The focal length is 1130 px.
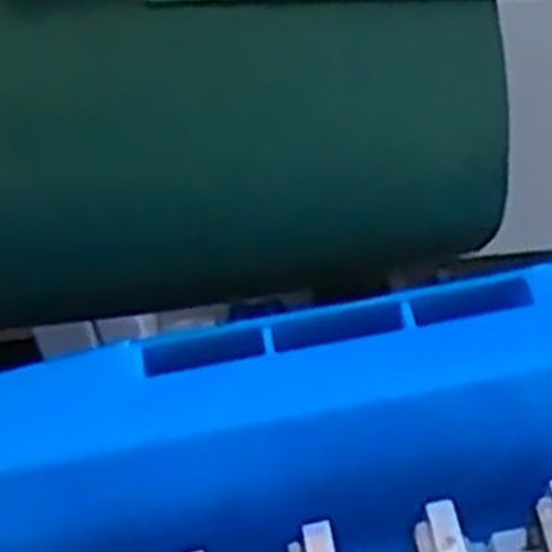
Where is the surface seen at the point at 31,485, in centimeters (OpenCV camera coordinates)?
(-6.3, 5.3, 30.0)

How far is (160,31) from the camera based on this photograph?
304mm

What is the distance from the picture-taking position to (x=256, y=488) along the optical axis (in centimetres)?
31.7

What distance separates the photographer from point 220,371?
0.305 m

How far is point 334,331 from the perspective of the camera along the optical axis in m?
0.309

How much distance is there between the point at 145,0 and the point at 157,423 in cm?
11.2

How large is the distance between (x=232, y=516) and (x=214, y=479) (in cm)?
1.7

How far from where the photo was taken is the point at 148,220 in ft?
1.108

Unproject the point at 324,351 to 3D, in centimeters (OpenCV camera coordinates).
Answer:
(1.3, 2.0, 30.7)

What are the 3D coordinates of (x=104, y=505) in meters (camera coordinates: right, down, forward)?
(-0.046, 0.061, 0.310)

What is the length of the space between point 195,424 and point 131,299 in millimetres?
64

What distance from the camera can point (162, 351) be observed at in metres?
0.308

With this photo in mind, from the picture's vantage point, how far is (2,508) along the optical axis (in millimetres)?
306

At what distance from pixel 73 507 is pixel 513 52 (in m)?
0.354

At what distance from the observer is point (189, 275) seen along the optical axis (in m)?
0.343

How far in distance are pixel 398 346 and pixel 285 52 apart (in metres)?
0.086

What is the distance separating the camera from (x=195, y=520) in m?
0.322
